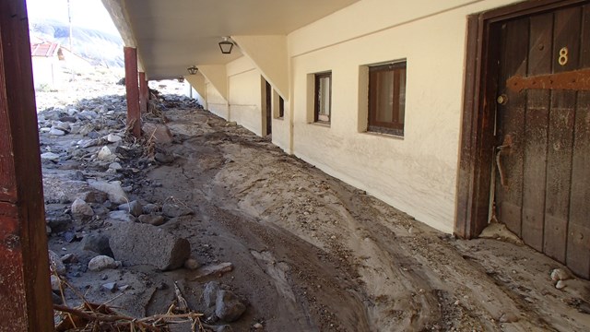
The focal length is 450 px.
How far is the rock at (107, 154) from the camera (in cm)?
700.2
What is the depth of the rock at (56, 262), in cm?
300.8
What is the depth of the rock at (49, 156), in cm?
675.0
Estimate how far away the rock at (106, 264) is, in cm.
317.8
